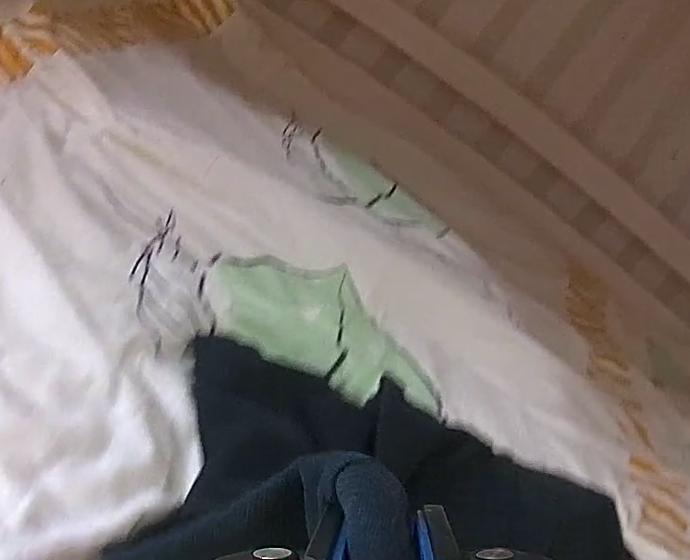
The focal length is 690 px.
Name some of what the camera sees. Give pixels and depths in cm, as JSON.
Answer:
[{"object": "dark navy garment", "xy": [301, 414], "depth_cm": 39.9}, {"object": "white slatted bed rail", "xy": [534, 53], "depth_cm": 117.6}]

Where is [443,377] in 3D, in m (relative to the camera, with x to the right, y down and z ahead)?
(0.088, 0.086, 0.609)

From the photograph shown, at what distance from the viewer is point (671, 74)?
115.1 cm

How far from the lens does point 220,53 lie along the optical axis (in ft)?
3.419

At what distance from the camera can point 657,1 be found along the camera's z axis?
1110 millimetres

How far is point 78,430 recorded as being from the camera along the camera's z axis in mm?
296

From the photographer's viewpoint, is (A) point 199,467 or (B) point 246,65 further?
(B) point 246,65

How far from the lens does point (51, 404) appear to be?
297 millimetres

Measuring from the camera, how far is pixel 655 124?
118.8cm

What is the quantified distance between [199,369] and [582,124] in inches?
40.63

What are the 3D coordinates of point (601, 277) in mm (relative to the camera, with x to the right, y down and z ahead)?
(474, -13, 1220)

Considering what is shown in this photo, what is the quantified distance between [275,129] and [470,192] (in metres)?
0.394

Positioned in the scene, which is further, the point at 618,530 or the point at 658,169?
the point at 658,169

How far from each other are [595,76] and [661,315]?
476 millimetres

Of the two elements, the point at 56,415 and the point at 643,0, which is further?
the point at 643,0

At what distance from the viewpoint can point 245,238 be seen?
23.53 inches

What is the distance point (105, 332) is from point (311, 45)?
0.909 m

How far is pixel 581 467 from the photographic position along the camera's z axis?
0.618 m
